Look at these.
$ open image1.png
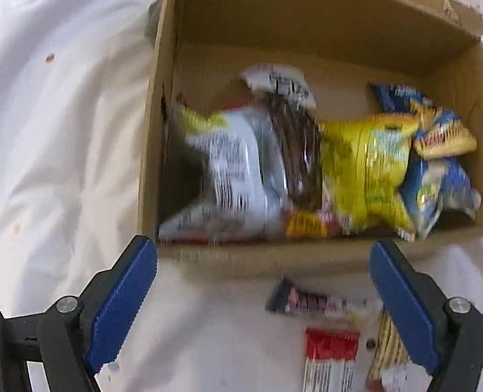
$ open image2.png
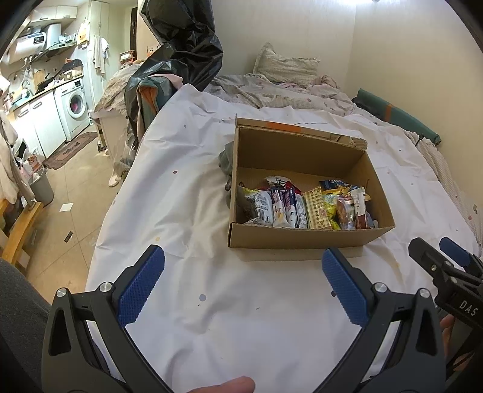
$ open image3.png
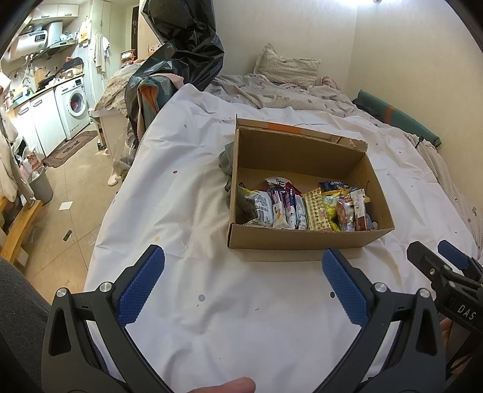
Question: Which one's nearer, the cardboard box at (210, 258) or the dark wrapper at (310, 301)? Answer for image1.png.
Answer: the cardboard box

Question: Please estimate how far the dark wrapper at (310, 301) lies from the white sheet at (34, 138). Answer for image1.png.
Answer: 10.3 in

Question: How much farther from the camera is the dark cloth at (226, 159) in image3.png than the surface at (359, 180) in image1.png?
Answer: 8.7 in

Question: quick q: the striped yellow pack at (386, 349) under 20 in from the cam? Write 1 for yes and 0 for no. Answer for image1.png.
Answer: 1

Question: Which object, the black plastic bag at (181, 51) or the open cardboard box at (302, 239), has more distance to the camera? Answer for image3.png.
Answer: the black plastic bag

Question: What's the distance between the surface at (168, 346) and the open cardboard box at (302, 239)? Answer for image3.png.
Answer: 9.1 in

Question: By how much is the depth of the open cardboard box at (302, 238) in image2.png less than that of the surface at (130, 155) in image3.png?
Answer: 14.4 in

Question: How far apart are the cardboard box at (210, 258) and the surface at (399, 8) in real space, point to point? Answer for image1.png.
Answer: 8.8 in

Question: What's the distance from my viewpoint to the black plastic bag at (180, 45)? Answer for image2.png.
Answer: 27.7 in

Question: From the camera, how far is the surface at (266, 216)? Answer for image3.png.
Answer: 10.4 in

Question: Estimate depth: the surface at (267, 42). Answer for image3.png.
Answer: 47.2 in

